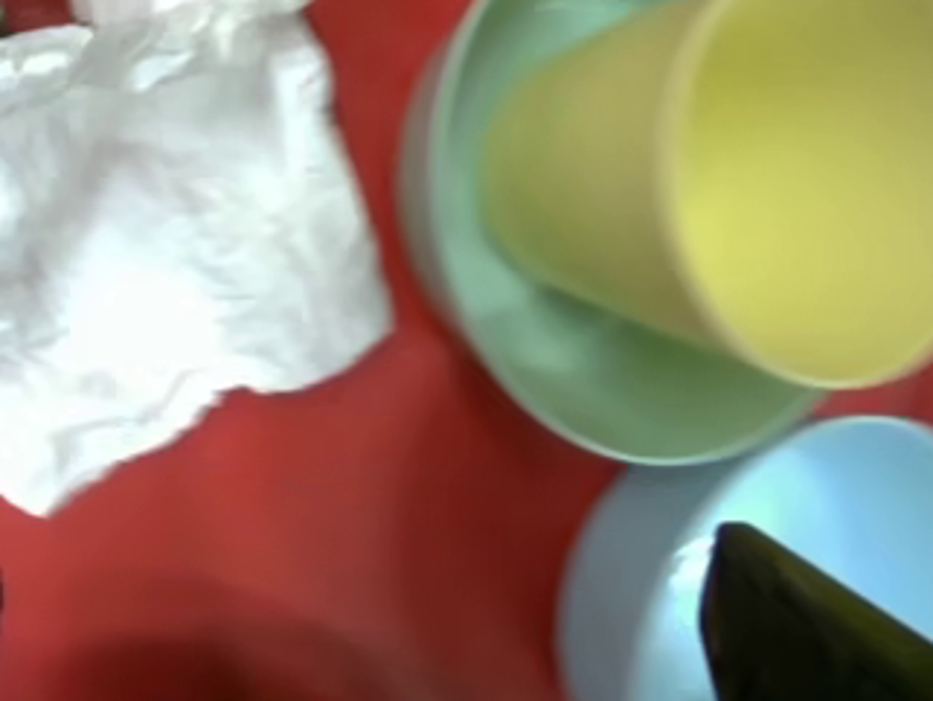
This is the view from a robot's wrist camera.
Q: in the gripper frame, how should the end effector translate to align with the red tray @ (300, 574)? Answer in a sentence. The planar move that aligns the end effector with the red tray @ (300, 574) is 11 mm left and 94 mm down.
the pale green small bowl @ (643, 397) less than 75 mm from the end effector fingertips
True or false? False
Would moving the gripper 53 mm in its pointing direction leave it still before the red tray @ (300, 574)? True or false? True
